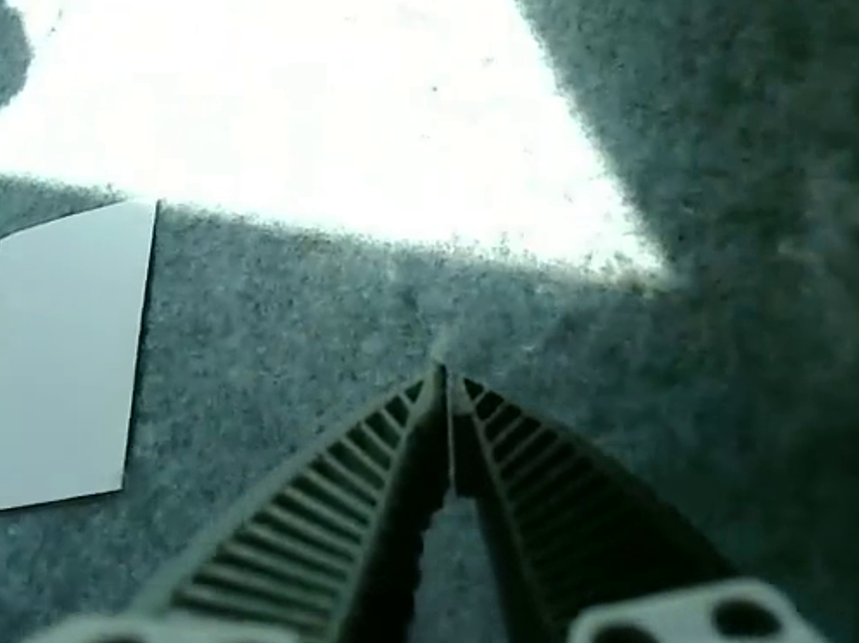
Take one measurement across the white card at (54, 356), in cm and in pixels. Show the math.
Physical size ≈ 8.6 cm
Opposite edges: (37, 505), (72, 215)
Size in pixels = √((72 − 37)² + (505 − 215)²) = 292 px
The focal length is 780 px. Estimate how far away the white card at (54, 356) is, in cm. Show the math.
Distance from the camera = focal length × physical size ÷ size in pixels = 780 × 8.6 ÷ 292 = 23.0 cm
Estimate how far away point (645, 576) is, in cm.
8.4
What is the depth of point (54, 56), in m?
0.277
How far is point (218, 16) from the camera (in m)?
0.249
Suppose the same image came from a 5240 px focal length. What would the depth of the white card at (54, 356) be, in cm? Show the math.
Distance from the camera = focal length × physical size ÷ size in pixels = 5240 × 8.6 ÷ 292 = 154.3 cm
